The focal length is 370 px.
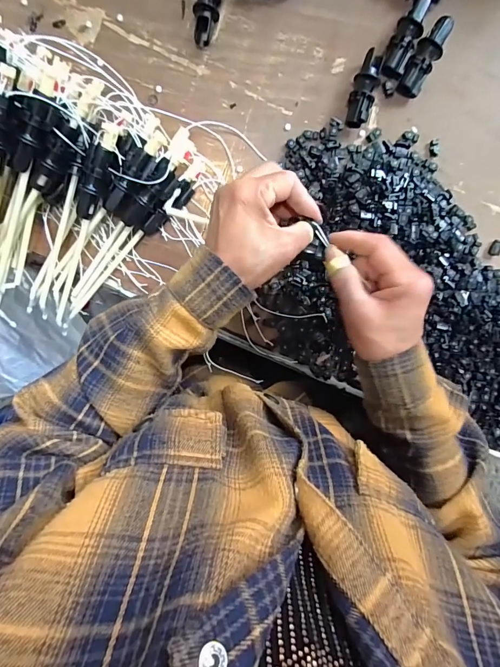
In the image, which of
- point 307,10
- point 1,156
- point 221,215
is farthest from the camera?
point 307,10

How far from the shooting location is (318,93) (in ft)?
1.21

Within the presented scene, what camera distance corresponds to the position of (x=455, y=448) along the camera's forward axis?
29.0 cm

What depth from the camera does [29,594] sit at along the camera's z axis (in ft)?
0.48

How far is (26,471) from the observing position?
22.9cm

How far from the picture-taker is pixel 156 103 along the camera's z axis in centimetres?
37.3

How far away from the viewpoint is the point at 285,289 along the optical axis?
38.1 cm

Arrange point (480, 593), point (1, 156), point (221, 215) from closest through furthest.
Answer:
point (480, 593) → point (221, 215) → point (1, 156)

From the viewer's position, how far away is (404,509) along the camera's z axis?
23.0cm

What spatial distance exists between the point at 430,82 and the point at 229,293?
310mm

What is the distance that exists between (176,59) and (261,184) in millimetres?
220

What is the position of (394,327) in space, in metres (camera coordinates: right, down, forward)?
(0.106, -0.004, 0.267)

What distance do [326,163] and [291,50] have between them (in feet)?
0.39

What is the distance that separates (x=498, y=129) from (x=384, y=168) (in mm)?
126

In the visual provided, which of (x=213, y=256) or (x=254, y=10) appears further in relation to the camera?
(x=254, y=10)

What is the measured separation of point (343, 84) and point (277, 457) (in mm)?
362

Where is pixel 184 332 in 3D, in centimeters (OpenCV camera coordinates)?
(-4.8, -0.1, 26.8)

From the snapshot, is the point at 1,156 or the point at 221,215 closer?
the point at 221,215

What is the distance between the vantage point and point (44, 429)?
257 millimetres

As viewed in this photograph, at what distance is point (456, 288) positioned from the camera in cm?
36.3

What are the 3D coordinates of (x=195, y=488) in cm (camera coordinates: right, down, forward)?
(-3.0, 8.5, 20.0)

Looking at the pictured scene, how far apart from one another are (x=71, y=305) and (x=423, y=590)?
377 mm

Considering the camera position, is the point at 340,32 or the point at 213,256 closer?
the point at 213,256
